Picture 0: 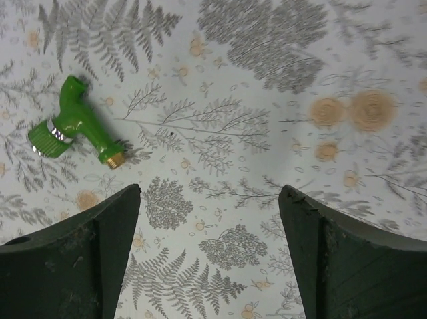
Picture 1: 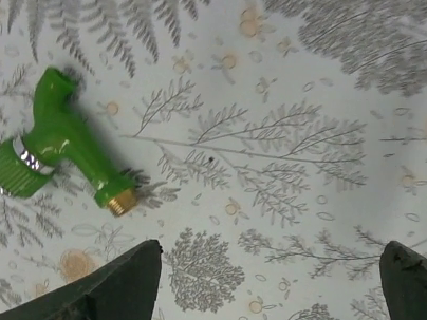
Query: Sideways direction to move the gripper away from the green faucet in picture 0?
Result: right
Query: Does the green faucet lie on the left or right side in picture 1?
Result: left
